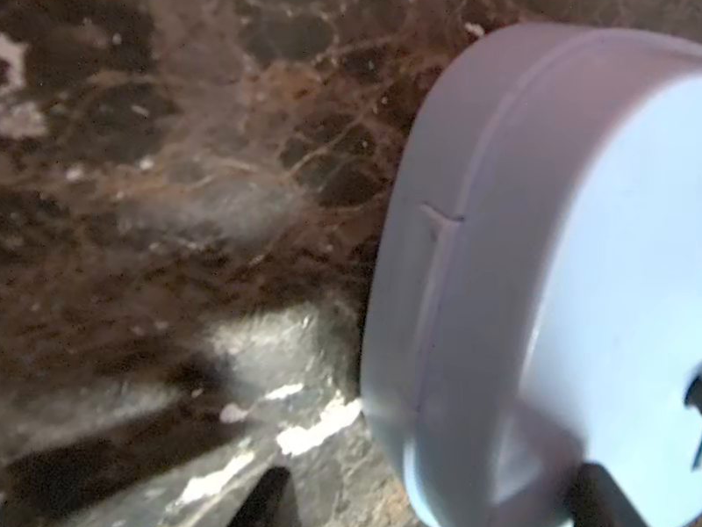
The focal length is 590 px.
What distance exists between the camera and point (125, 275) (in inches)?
3.63

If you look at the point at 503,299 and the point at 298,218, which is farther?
the point at 298,218

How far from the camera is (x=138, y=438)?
10.5cm

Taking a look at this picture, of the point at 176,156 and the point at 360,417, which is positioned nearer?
the point at 176,156

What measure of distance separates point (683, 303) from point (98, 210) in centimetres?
8.8

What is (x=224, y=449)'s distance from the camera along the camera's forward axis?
114mm

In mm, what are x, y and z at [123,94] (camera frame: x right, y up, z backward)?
(-30, 22, -81)

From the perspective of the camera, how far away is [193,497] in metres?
0.115

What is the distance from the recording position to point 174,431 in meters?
0.108

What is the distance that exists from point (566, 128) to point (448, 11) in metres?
0.035

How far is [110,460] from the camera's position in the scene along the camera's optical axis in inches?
4.11

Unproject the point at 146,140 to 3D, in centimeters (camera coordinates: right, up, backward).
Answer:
(-2.8, 1.7, -8.5)

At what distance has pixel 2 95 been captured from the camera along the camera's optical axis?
0.248 feet

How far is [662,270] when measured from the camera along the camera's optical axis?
3.32 inches

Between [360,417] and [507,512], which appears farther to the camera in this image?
[360,417]

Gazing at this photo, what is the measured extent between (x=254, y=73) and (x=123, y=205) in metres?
0.025

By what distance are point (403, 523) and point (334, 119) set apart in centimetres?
9.4

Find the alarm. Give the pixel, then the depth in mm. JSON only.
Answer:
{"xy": [558, 290], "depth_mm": 76}
